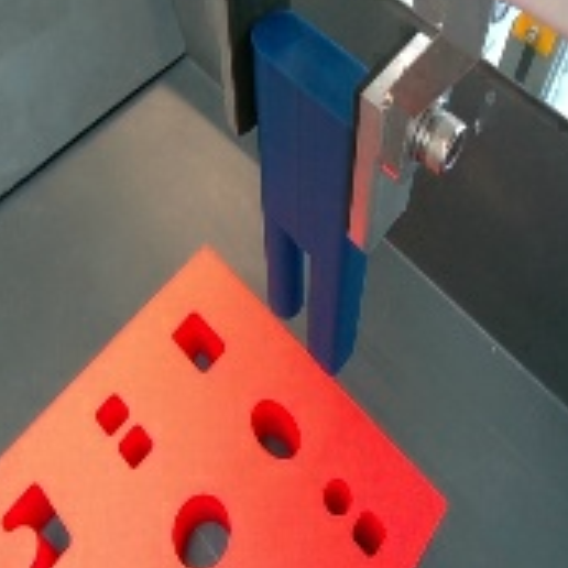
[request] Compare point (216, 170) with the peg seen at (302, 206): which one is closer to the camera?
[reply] The peg seen at (302, 206).
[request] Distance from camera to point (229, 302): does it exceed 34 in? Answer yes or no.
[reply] No.
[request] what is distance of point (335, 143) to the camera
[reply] 4.9 in.
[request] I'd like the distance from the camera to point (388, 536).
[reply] 12.9 in.
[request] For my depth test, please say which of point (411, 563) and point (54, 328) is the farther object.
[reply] Point (54, 328).
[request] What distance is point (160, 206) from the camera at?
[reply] 19.5 in.
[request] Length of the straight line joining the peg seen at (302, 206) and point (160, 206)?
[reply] 14.5 in.
